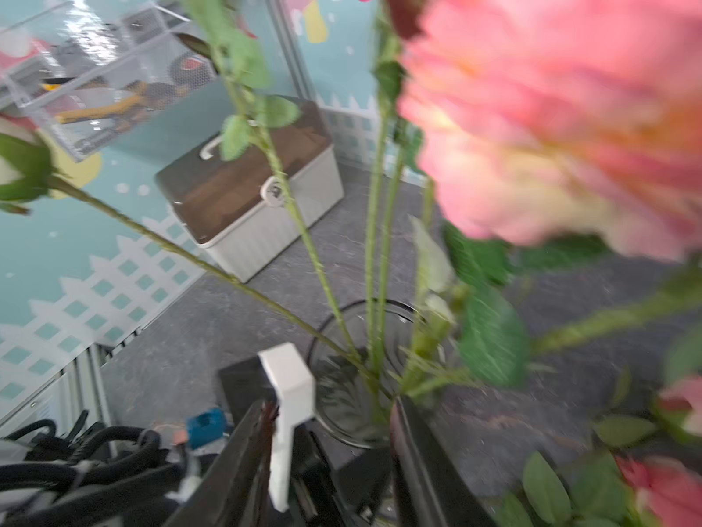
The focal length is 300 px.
> Please give distance of the spot at pixel x=67, y=25 from the spot at pixel x=584, y=506. Give it in cm.
82.5 centimetres
> Am I right that the spot at pixel x=28, y=164 is closer to the camera than the spot at pixel x=67, y=25, or not? Write 1 for yes and 0 for no.
1
> I want the one farther from the camera, the spot at pixel x=584, y=506 or the spot at pixel x=104, y=285.
the spot at pixel x=104, y=285
